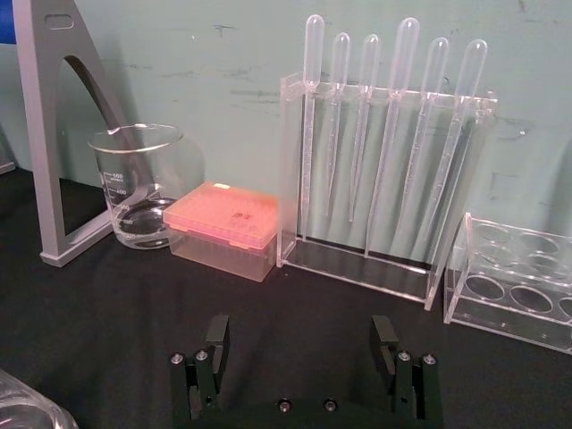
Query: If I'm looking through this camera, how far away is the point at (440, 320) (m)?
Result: Close to 0.309 m.
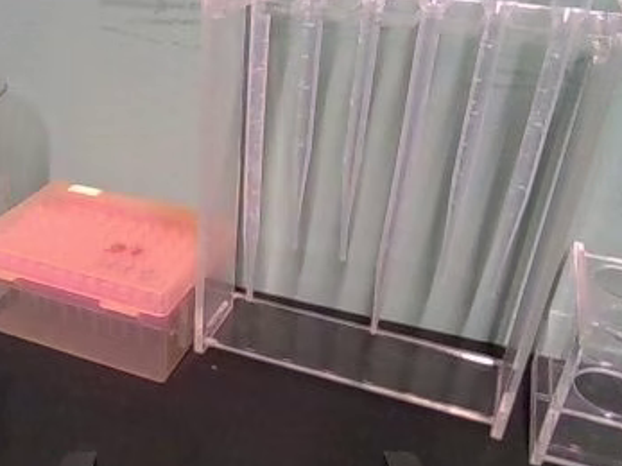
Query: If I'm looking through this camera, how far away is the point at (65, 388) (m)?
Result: Close to 0.329 m.
